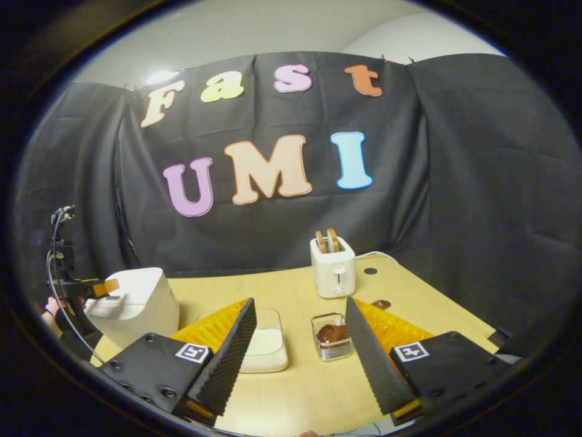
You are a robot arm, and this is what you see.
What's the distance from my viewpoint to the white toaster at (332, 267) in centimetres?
53.7 centimeters
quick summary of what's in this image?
A fisheye view past two black and orange gripper fingers shows a light wood table with a white toaster, clear containers and a white bin-like object, in front of a black curtain with colorful letters reading "Fast UMI".
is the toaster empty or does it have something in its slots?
It has brown slices, likely bread, sticking up out of its slots.
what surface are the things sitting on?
They're on a light yellowish wood-look table.
